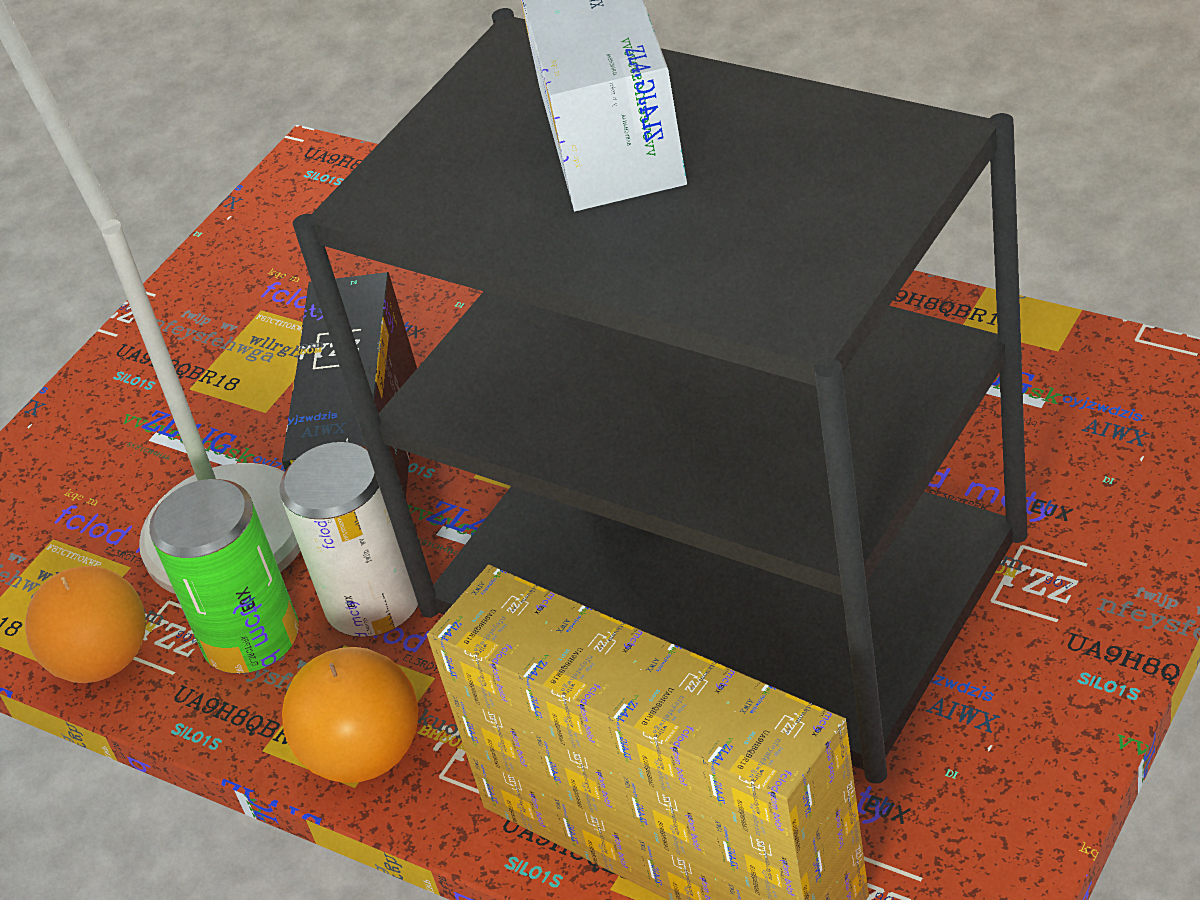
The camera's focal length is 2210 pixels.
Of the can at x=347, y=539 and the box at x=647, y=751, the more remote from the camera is the can.
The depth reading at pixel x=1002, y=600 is 1.4 meters.
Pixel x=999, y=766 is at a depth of 1.3 meters.
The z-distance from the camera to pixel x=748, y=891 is 1.2 meters.
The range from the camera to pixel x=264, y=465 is 1.5 meters.
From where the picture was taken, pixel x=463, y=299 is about 1.7 meters away.
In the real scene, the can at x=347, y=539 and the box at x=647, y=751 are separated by 0.3 meters, point to point.
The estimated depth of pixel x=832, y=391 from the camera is 1.1 meters.
